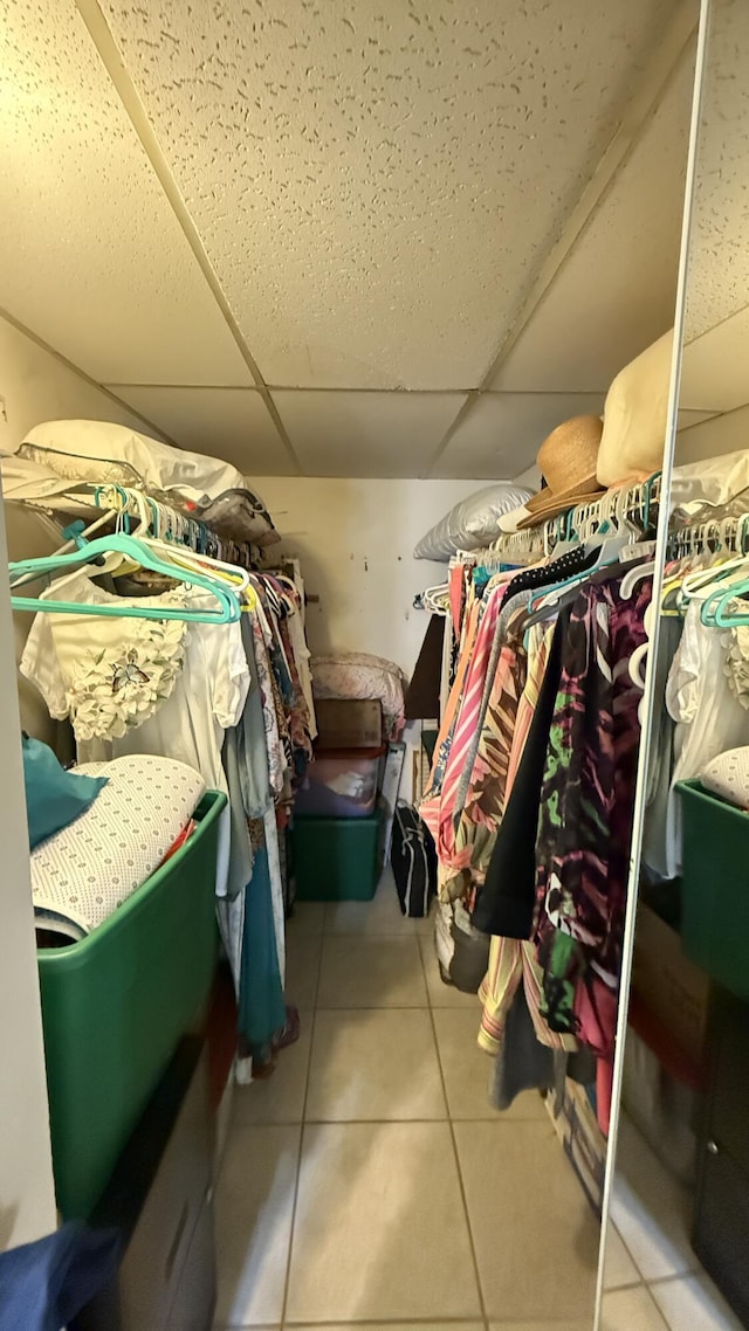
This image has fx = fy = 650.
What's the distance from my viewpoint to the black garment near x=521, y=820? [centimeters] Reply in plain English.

From the viewpoint of this photo, the black garment near x=521, y=820 is 112.4 cm away.

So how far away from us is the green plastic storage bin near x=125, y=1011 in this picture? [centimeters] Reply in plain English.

Looking through the camera, the green plastic storage bin near x=125, y=1011 is about 85.0 cm away.

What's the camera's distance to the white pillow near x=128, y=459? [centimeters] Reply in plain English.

The camera sees the white pillow near x=128, y=459 at a depth of 140.5 cm.

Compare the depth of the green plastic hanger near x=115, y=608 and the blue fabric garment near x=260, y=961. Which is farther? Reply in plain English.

Checking the green plastic hanger near x=115, y=608 against the blue fabric garment near x=260, y=961, the farther from the camera turns out to be the blue fabric garment.

